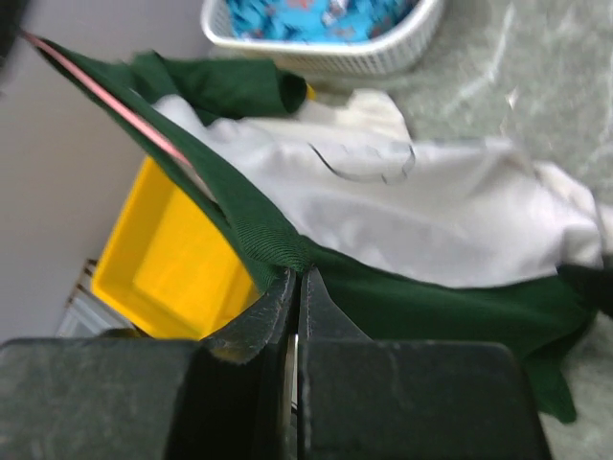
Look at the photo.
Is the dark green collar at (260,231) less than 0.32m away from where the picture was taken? Yes.
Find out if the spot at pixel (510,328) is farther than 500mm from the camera No.
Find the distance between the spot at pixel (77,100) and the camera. 56.6cm.
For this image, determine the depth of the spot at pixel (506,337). 27.2cm.
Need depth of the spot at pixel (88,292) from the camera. 64.9cm.
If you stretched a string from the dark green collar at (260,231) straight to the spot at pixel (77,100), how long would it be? 57.6cm.
